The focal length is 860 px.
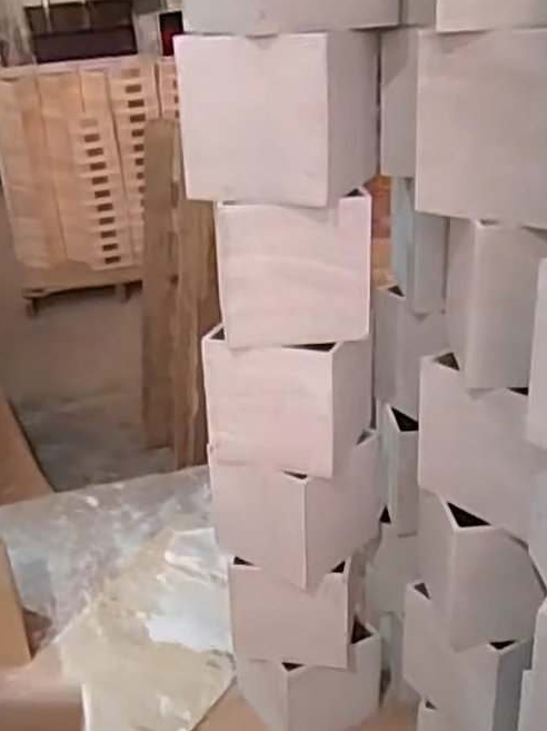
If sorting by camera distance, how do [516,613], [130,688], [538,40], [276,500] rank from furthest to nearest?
[130,688] > [276,500] > [516,613] > [538,40]

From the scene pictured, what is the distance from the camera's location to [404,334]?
30.22 inches

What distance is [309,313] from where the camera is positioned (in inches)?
26.27

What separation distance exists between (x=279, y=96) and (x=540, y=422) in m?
0.28

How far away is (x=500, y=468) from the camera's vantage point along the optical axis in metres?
0.59

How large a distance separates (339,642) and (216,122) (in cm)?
45.5

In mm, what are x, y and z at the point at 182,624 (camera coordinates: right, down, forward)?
(-108, 309, 994)

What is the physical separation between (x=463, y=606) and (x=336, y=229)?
11.67 inches

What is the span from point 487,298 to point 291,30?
0.710ft

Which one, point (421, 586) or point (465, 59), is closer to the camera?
point (465, 59)

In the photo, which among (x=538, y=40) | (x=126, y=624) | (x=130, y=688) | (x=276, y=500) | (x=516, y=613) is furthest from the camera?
(x=126, y=624)

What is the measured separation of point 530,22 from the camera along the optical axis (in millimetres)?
518

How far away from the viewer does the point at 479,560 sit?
24.25 inches

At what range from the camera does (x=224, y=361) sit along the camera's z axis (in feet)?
2.28

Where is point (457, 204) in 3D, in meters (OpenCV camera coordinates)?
(0.118, -0.101, 0.569)

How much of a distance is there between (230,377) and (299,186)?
6.44 inches

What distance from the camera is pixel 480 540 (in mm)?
615

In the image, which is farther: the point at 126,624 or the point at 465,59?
the point at 126,624

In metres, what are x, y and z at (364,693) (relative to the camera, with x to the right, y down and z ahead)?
(0.091, 0.329, 0.830)

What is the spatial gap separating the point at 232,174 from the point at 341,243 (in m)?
0.09

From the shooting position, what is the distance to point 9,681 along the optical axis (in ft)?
3.01

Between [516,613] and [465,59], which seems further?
[516,613]

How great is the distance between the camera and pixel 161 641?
3.184ft
